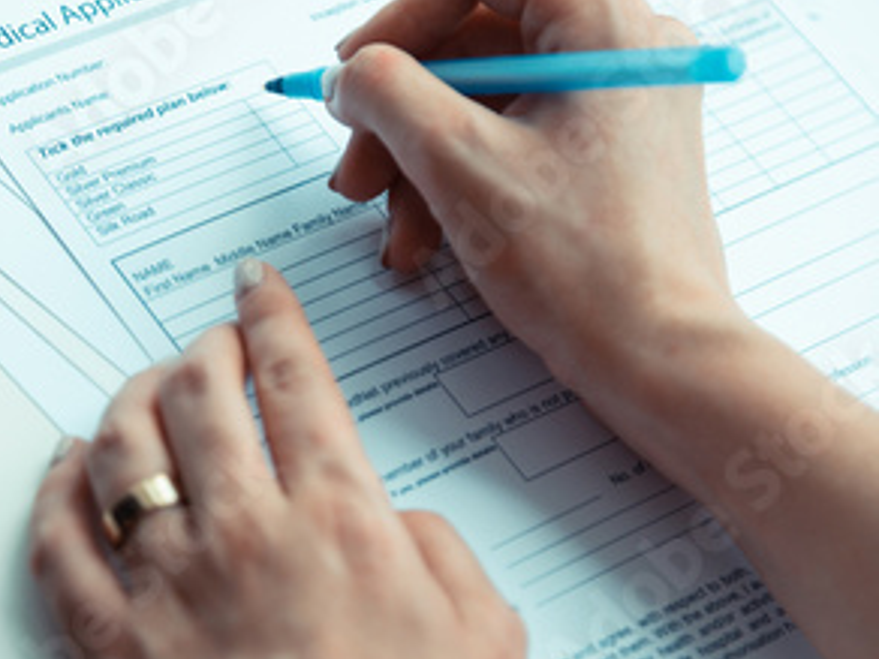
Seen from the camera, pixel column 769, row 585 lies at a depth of 59 centimeters.
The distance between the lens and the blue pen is 62 centimeters.
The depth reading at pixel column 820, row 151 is 68 centimeters.
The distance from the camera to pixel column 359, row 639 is 54 centimeters.
